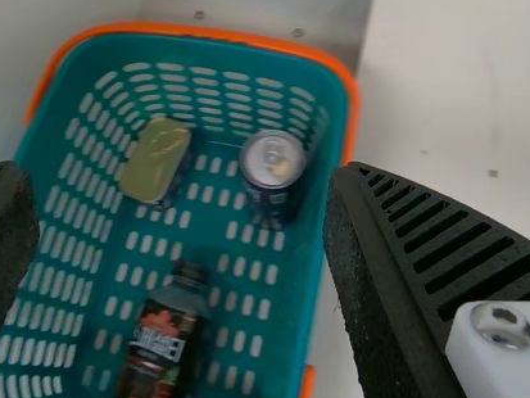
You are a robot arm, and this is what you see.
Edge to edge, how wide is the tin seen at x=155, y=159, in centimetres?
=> Looks like 6.1 centimetres.
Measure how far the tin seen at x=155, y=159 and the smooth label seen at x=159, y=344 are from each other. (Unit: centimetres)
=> Approximately 19.3 centimetres.
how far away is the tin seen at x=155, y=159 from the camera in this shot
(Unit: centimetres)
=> Around 56.0 centimetres.
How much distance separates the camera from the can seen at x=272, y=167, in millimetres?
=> Maybe 430 millimetres.
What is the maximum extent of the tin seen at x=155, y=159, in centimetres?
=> Maybe 9.9 centimetres.
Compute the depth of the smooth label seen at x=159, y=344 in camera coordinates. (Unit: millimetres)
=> I'd say 459 millimetres.
